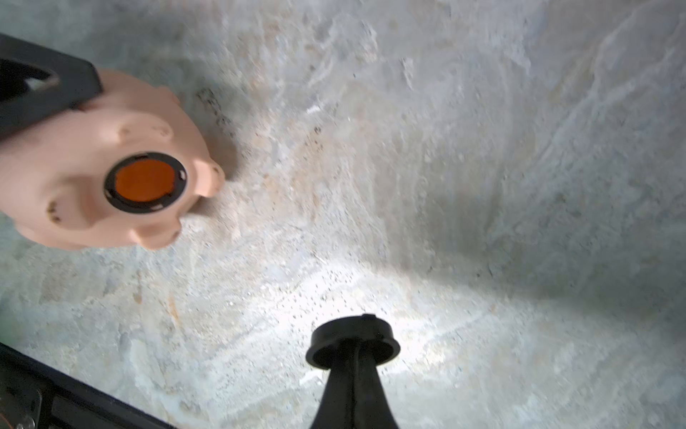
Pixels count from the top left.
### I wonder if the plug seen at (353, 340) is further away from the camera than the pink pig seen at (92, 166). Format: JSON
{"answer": false}

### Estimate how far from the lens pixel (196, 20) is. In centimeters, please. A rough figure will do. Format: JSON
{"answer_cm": 23}

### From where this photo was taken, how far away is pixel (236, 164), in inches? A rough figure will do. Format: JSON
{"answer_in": 9}

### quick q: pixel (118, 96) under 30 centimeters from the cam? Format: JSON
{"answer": true}

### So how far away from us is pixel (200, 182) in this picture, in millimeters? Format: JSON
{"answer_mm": 184}

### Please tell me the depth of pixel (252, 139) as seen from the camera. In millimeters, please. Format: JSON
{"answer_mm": 214}

